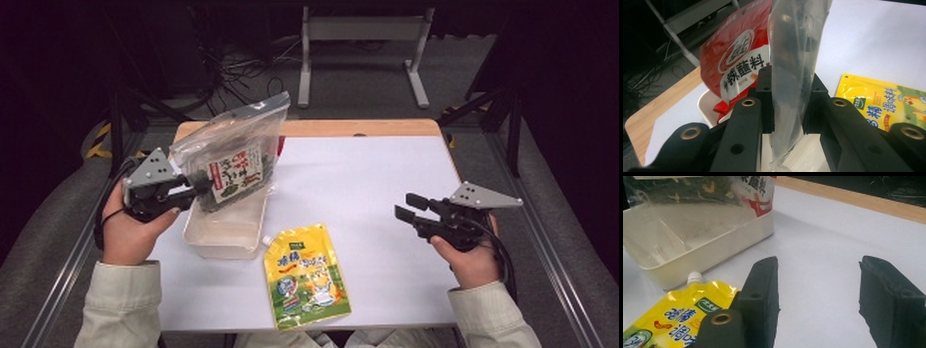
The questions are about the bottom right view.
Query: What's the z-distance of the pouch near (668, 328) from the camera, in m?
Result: About 0.300m.
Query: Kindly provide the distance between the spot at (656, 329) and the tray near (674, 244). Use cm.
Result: roughly 17.1cm
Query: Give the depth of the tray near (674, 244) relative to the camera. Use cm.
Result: It's 43.2cm away.
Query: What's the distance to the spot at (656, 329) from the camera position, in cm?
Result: Approximately 30.5cm.
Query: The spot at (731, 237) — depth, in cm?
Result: 39.0cm.
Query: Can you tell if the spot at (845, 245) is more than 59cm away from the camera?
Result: no
